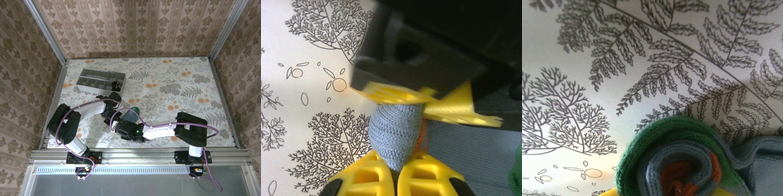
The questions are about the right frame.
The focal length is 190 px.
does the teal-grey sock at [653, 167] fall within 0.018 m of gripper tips no
